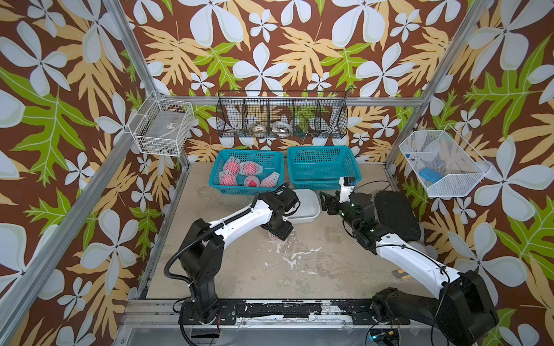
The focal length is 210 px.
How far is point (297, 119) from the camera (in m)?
1.009
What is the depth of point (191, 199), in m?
1.071
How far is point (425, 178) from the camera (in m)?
0.825
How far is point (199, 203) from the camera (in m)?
1.080
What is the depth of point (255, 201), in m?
0.587
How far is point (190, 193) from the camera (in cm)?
110.0
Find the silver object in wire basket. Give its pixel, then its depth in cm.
(282, 126), 100.8 cm
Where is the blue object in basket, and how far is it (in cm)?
(430, 174), 80.4 cm
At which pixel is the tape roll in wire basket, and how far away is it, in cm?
(257, 128), 98.0 cm
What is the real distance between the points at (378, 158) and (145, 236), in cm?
127.2
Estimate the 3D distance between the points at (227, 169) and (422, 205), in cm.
95.5
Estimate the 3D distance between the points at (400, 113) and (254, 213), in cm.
90.7
